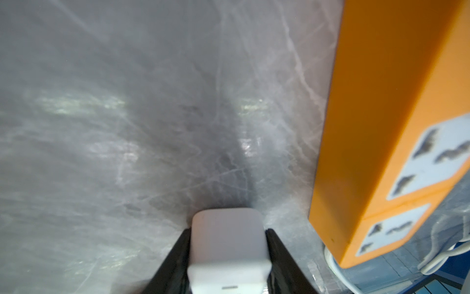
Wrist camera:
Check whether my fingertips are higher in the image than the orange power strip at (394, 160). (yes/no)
no
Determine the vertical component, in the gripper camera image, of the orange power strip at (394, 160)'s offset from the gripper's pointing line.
up: 5.9 centimetres
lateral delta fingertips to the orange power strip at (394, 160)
right: 5.5 centimetres
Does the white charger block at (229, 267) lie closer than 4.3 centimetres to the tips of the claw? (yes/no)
yes
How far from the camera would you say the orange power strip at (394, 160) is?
5.5 centimetres
